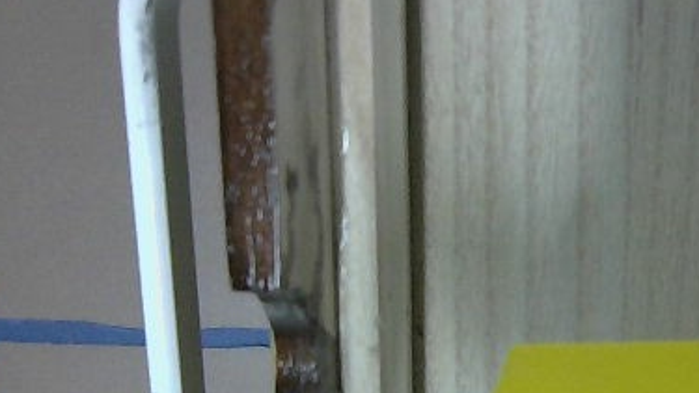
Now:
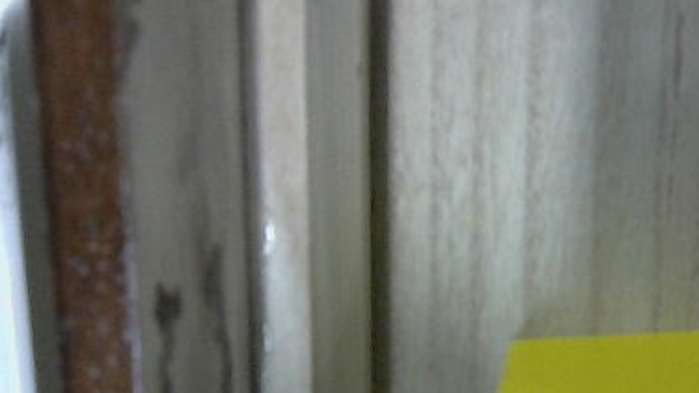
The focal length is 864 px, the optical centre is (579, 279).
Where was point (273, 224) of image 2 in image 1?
[348, 131]
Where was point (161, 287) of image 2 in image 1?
[288, 167]
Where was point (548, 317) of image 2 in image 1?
[546, 210]
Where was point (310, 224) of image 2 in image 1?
[375, 131]
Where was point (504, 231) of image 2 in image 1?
[510, 144]
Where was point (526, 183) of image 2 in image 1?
[526, 106]
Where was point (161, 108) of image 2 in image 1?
[287, 45]
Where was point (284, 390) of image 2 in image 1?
[359, 252]
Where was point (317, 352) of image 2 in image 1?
[381, 226]
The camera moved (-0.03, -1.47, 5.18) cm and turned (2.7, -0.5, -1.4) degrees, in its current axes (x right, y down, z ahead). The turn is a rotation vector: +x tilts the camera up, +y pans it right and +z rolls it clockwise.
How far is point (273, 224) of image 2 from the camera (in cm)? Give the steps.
Same point in image 1: (348, 131)
Lens distortion: small
With the camera's turn undone = (348, 131) rotated by (-2.7, 0.5, 1.4) degrees = (361, 167)
Parallax in x = 361 - 273 = 88 px
Pixels from centre = 361 - 579 = -218 px
Depth = (focal length × move right - pixels from centre × move ahead) / parallax = (864 × (-0.03) - (-218) × 5.18) / 88 = (-25.92 - (-1129.24)) / 88 = 1103.32 / 88 = 12.5 cm
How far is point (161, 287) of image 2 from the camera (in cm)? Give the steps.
Same point in image 1: (288, 167)
Lens distortion: small
With the camera's turn undone = (288, 167) rotated by (-2.7, 0.5, 1.4) degrees = (300, 202)
Parallax in x = 300 - 161 = 139 px
Pixels from centre = 300 - 579 = -279 px
Depth = (focal length × move right - pixels from centre × move ahead) / parallax = (864 × (-0.03) - (-279) × 5.18) / 139 = (-25.92 - (-1445.22)) / 139 = 1419.3 / 139 = 10.2 cm
